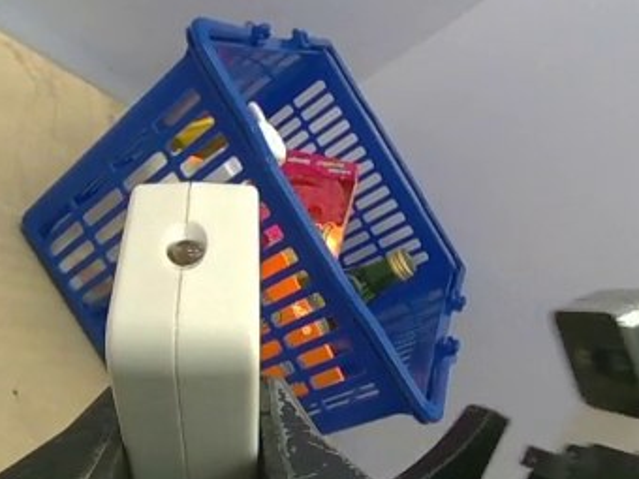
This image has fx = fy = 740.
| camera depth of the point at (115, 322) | 9.1cm |
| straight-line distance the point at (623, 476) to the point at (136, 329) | 18.2cm |
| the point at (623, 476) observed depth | 22.1cm |
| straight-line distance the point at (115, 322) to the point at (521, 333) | 73.5cm |
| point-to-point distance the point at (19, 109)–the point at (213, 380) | 57.2cm |
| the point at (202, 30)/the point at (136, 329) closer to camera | the point at (136, 329) |
